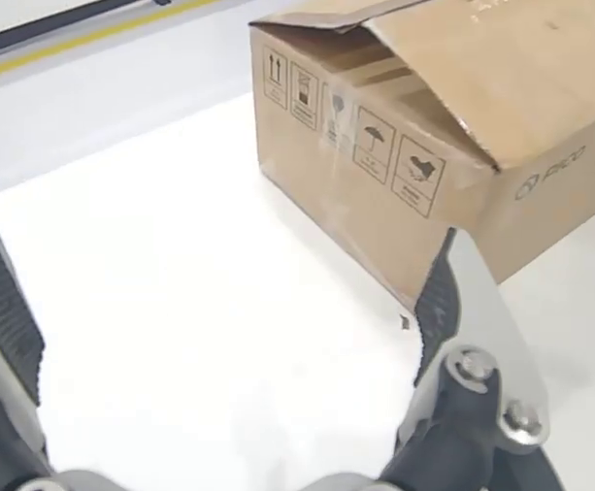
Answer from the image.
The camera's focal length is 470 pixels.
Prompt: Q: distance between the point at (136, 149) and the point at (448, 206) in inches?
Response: As the crow flies, the point at (136, 149) to the point at (448, 206) is 14.6 inches.

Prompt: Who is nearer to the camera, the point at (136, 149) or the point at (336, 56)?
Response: Measured from the camera, the closer of the point at (136, 149) and the point at (336, 56) is the point at (336, 56).

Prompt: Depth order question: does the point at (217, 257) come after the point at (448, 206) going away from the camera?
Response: yes

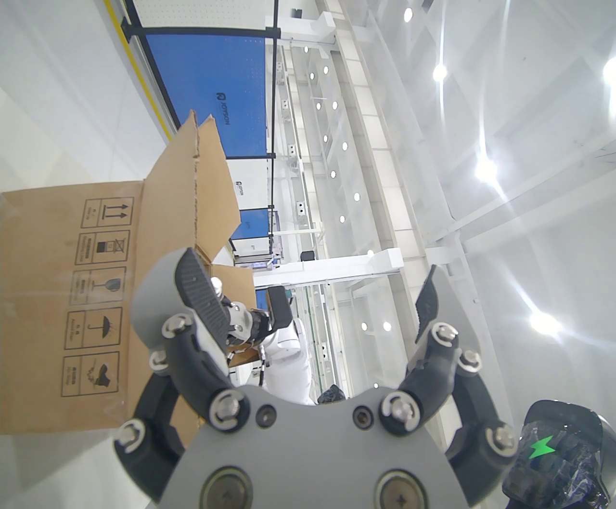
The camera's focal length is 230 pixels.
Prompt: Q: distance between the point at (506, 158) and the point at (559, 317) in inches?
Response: As the crow flies, the point at (506, 158) to the point at (559, 317) is 90.1 inches.

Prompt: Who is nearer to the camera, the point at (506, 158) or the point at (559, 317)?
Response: Measured from the camera, the closer of the point at (506, 158) and the point at (559, 317) is the point at (559, 317).

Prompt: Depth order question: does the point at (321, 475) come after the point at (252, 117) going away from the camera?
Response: no

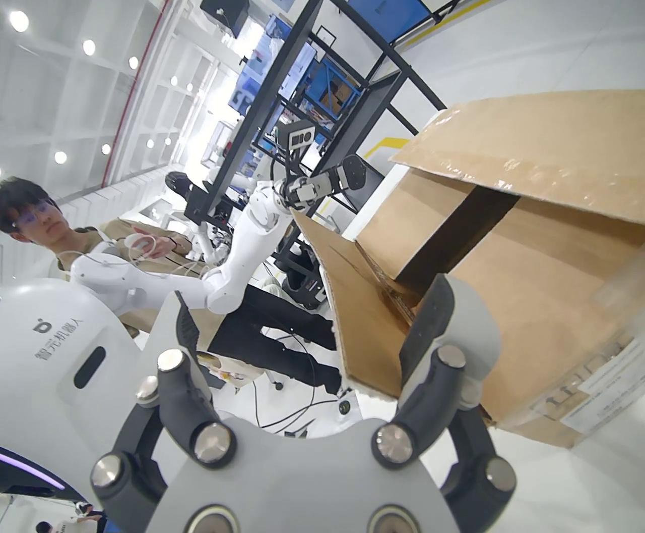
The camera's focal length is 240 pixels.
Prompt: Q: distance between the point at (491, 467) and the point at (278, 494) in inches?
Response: As the crow flies, the point at (491, 467) to the point at (278, 494) is 2.3 inches.

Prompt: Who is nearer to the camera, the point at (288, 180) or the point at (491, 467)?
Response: Measured from the camera, the closer of the point at (288, 180) and the point at (491, 467) is the point at (491, 467).

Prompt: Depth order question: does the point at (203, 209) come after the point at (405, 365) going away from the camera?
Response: yes

